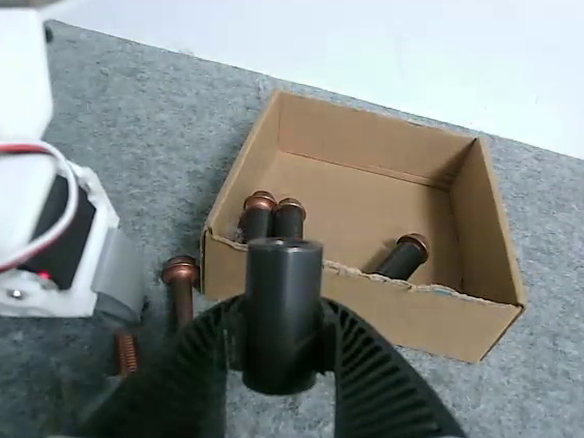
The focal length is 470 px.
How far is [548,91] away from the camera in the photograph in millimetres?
416

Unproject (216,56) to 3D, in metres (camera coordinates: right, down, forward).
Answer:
(-0.074, -0.161, 0.465)

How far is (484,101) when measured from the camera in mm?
435

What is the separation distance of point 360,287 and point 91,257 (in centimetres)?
11.7

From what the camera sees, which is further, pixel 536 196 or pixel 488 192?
pixel 536 196

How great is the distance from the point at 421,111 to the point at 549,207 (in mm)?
150

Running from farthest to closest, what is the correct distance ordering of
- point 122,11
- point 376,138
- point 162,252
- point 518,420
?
point 122,11
point 376,138
point 162,252
point 518,420

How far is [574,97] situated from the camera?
1.358 feet

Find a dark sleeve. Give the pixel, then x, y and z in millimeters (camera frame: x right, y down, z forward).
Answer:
[281,313], at (-3, 22, 111)

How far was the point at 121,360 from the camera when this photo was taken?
203 mm

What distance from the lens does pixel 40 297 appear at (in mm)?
157

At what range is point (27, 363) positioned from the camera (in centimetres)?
20.9

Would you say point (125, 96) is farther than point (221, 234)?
Yes

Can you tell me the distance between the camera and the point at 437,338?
0.777ft

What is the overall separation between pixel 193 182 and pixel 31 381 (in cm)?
15.8

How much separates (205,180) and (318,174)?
84mm

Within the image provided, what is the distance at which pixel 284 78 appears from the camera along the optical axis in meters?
0.46

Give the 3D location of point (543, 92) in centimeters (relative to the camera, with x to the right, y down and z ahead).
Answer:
(22.7, -11.4, 41.7)
